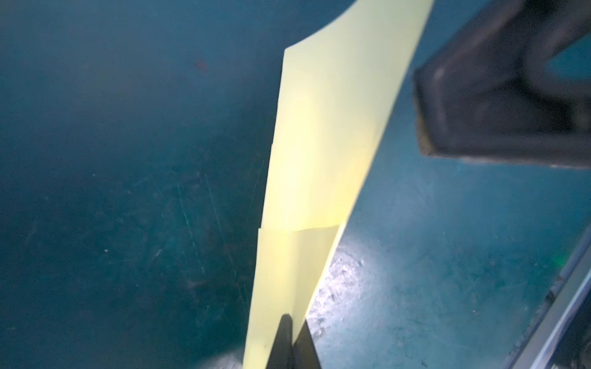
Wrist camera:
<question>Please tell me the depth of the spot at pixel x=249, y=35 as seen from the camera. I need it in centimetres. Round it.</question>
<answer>Depth: 13 centimetres.</answer>
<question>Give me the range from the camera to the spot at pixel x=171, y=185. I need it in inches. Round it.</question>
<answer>The spot at pixel x=171, y=185 sits about 4 inches away.</answer>
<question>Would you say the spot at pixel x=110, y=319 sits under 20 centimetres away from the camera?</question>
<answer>yes</answer>
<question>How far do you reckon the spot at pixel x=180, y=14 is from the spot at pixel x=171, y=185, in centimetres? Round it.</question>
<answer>Somewhere around 9 centimetres.</answer>
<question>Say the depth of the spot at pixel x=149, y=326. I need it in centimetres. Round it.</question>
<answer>It's 10 centimetres away.</answer>
